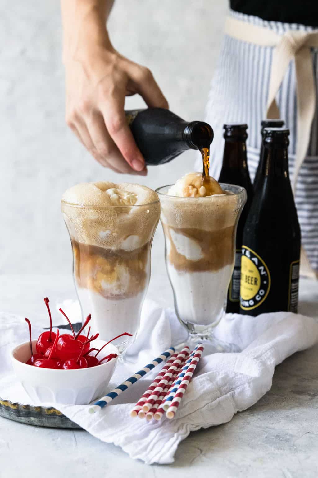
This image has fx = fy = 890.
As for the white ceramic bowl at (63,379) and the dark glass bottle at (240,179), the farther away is the dark glass bottle.
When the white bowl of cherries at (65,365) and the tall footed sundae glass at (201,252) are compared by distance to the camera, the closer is the white bowl of cherries.
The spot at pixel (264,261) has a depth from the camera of 1045 mm.
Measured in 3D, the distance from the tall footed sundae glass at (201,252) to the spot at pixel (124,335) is 124 mm.
